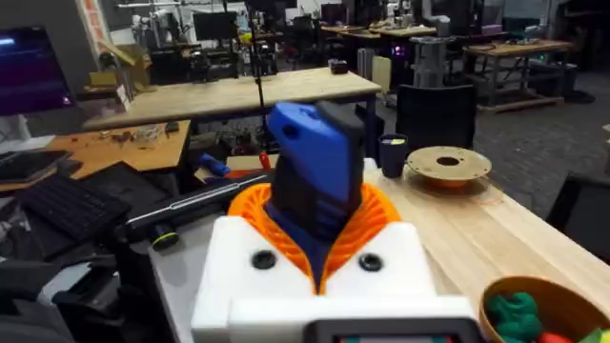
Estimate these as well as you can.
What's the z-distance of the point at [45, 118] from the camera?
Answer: About 198 centimetres
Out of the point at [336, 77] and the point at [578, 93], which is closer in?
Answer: The point at [336, 77]
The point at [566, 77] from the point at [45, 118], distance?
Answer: About 484 centimetres
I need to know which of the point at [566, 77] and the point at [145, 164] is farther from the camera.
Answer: The point at [566, 77]
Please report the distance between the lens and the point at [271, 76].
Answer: About 266 centimetres
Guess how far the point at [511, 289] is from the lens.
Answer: About 46 centimetres
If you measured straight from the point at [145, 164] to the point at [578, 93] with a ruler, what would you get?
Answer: About 450 centimetres
